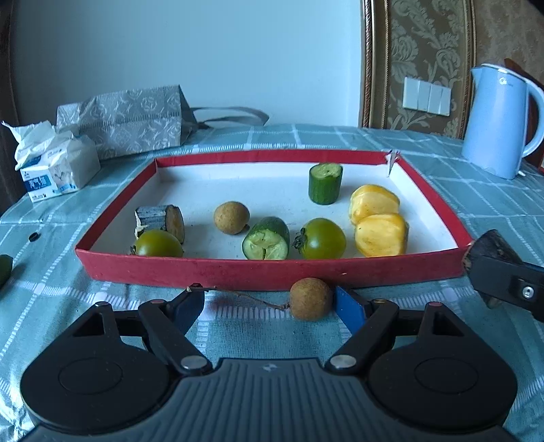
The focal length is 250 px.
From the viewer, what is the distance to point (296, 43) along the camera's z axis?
551 millimetres

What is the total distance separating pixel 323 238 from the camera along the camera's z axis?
0.564 ft

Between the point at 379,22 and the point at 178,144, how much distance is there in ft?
1.890

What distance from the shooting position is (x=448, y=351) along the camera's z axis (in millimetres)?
52

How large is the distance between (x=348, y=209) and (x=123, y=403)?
24.2 cm

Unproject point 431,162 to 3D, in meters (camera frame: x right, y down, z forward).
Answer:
(0.286, -0.113, 0.373)

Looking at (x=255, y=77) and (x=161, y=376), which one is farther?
(x=255, y=77)

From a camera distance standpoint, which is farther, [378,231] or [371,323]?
[378,231]

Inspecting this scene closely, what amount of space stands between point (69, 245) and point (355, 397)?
28.8cm

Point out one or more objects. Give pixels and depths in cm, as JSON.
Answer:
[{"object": "red tray", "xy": [211, 272], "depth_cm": 15.2}, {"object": "stemmed longan", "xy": [310, 298], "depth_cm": 13.9}, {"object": "checked tablecloth", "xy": [476, 190], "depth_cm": 29.3}]

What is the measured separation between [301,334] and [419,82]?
71.8 cm

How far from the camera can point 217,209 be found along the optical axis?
0.209 meters

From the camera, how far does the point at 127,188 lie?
23.8cm

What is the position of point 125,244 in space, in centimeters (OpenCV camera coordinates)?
(-13.3, 1.7, 20.8)

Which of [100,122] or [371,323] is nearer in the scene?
[371,323]

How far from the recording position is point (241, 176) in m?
0.308

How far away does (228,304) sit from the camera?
16.0 cm

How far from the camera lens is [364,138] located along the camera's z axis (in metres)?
0.475
